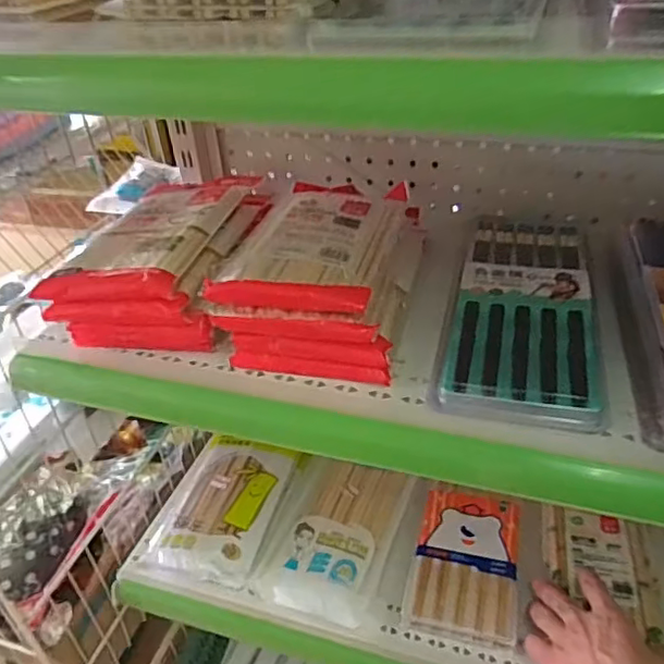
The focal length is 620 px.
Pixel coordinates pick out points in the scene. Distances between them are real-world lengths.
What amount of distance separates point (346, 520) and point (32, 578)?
42.5cm

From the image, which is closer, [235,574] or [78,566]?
[235,574]

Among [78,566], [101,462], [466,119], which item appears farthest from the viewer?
[101,462]

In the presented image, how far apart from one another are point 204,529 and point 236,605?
0.088m

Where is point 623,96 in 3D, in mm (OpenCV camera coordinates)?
(303, -245, 650)

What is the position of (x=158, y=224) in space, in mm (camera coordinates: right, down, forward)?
(-157, -97, 565)

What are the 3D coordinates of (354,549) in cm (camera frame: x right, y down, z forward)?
(2.5, 23.9, 68.7)

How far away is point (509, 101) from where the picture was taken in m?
0.772

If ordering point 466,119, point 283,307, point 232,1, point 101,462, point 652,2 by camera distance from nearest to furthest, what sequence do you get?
point 652,2
point 232,1
point 283,307
point 466,119
point 101,462

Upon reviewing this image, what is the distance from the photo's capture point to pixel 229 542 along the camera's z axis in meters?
0.683

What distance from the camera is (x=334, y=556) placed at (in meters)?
0.682

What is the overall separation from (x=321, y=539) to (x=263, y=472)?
11.1 cm

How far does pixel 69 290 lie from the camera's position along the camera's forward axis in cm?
48.8

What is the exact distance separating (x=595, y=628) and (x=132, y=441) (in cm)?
74.5

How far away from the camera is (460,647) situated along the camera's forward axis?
626mm

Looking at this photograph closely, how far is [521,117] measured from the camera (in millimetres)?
767

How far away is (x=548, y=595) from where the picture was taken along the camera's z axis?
0.621 meters

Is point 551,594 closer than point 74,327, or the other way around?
point 74,327

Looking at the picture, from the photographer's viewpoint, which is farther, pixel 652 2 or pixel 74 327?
pixel 74 327

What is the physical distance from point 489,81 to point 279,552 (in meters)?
0.615

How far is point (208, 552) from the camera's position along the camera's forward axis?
2.212 ft

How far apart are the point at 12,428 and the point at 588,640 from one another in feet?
1.780

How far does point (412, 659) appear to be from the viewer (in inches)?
24.82
